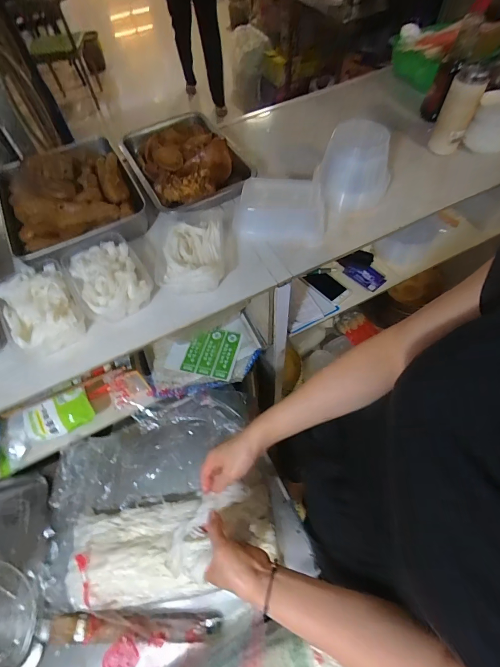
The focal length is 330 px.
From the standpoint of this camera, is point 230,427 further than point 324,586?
Yes

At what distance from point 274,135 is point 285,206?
408 millimetres

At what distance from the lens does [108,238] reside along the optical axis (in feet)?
1.887

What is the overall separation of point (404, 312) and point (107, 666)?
4.170 feet

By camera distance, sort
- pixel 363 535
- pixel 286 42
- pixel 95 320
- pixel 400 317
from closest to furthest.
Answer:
1. pixel 363 535
2. pixel 95 320
3. pixel 400 317
4. pixel 286 42

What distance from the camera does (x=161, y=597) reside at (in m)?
0.537

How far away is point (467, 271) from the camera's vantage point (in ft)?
3.941

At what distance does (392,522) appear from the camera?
1.084 feet

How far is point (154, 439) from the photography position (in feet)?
2.231

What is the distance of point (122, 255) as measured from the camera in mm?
553

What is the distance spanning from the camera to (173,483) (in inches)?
24.96

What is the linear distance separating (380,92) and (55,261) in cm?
81.9

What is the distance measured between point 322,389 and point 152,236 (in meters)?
0.429

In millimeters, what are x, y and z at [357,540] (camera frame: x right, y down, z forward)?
(125, 241, 384)

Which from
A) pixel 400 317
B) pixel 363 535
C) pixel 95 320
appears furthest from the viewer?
pixel 400 317

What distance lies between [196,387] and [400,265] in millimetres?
593

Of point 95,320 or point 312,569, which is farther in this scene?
point 312,569

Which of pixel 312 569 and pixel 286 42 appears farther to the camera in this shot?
pixel 286 42

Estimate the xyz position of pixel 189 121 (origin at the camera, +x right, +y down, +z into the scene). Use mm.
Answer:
(-139, -480, 748)

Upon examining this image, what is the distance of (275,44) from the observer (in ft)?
6.793

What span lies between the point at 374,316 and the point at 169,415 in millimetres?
936

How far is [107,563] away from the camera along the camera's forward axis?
536 mm

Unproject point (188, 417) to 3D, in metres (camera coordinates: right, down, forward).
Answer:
(-0.130, 0.177, 0.694)
